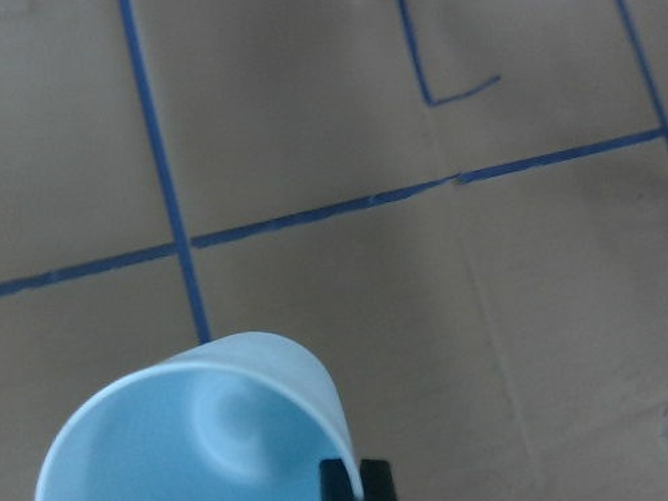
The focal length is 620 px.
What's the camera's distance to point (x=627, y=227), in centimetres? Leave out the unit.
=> 60.1
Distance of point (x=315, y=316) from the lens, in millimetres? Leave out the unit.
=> 509
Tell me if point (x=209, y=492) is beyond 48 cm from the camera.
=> no
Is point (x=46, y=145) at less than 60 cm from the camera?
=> yes
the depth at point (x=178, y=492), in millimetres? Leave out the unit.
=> 193
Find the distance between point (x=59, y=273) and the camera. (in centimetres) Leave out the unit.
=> 47.0
